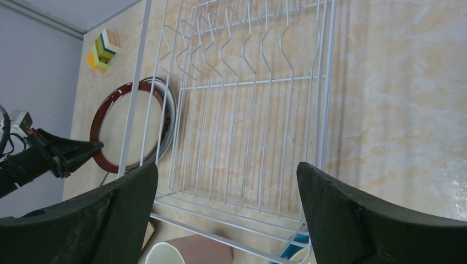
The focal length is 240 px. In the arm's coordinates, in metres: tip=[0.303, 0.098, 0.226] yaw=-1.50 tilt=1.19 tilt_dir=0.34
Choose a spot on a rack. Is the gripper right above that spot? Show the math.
Rack: pixel (244, 56)
Spot straight below the gripper: (316, 180)
Offset right in the image ~ -0.104 m
Offset up in the image ~ 0.216 m
Image right, in the arm's axes = (cos(yaw), sin(yaw)) = (cos(-1.50), sin(-1.50)) = (0.071, -0.997)
Image up, in the arm's axes = (-sin(yaw), cos(yaw)) = (0.997, 0.071)
Move = offset right * image right + offset up * image up = -0.104 * (0.071, -0.997) + 0.216 * (0.997, 0.071) = (0.208, 0.119) m
Target = tip + move = (0.303, 0.098) + (0.208, 0.119) = (0.511, 0.217) m
Length of the move = sqrt(0.208**2 + 0.119**2) = 0.240 m
Lined up (within 0.02 m)? 0.240 >= 0.02, so no
